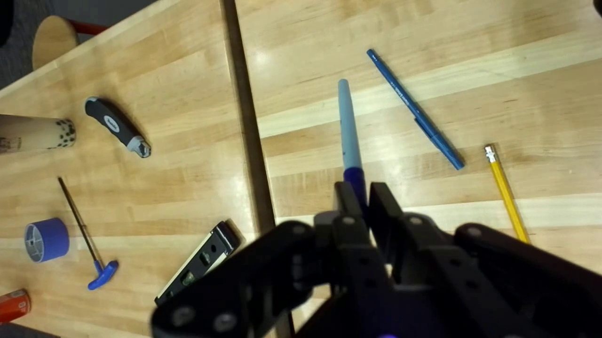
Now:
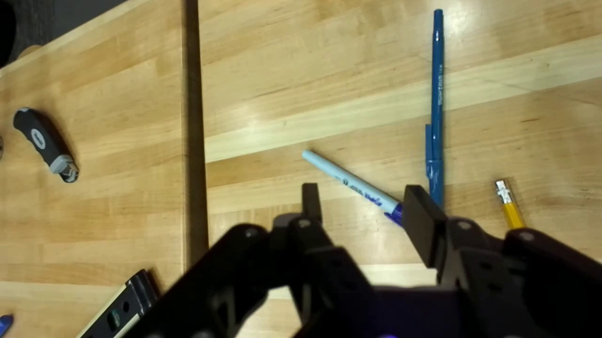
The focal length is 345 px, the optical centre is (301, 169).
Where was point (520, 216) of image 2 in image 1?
[502, 170]
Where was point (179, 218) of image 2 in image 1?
[244, 182]
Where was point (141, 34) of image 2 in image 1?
[186, 28]
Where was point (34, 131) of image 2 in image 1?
[106, 118]
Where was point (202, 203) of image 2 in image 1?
[260, 168]
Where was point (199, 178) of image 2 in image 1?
[257, 150]
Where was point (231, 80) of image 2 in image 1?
[274, 69]
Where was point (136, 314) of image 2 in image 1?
[223, 253]
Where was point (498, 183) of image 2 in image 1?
[486, 148]
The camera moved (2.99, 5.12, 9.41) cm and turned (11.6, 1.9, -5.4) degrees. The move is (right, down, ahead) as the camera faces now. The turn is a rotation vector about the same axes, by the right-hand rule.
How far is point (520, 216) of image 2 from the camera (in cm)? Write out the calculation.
Match in image 1: (502, 170)
Lens distortion: small
With the camera's turn undone = (502, 170) rotated by (-11.6, -1.9, 5.4) degrees = (488, 259)
Disparity in y = 259 − 216 = 43 px
Pixels from centre = 259 − 169 = 90 px
Depth = (focal length × move down − pixels from centre × move ahead) ÷ disparity = (345 × 5.12 − 90 × 9.41) ÷ 43 = (1766.4 − 846.9) ÷ 43 = 919.5 ÷ 43 = 21.4 cm
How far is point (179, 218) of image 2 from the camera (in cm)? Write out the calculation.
Match in image 1: (244, 182)
Lens distortion: small
With the camera's turn undone = (244, 182) rotated by (-11.6, -1.9, 5.4) degrees = (226, 247)
Disparity in x = 226 − 179 = 47 px
Pixels from centre = 226 − 301 = -75 px
Depth = (focal length × move right − pixels from centre × move ahead) ÷ disparity = (345 × 2.99 − (-75) × 9.41) ÷ 47 = (1031.55 − (-705.75)) ÷ 47 = 1737.3 ÷ 47 = 37.0 cm
